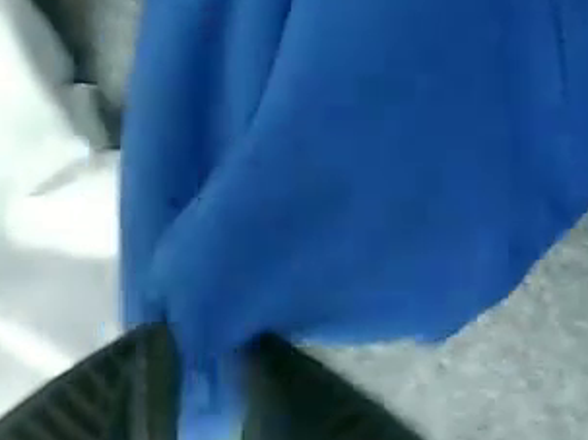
range to the spot at (39,80):
7 inches
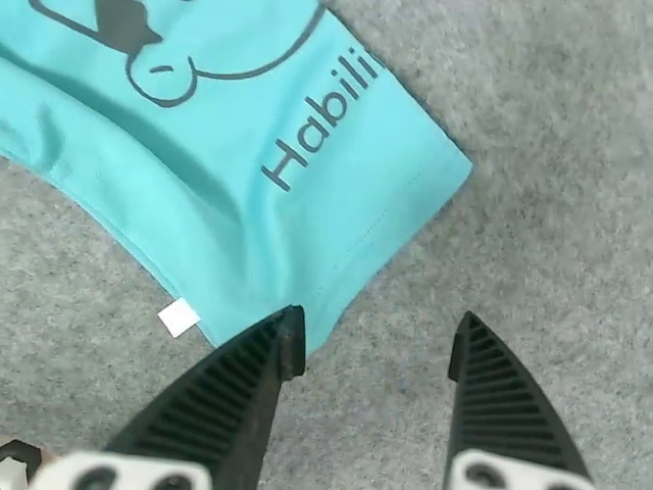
range to the spot at (261,267):
9 inches
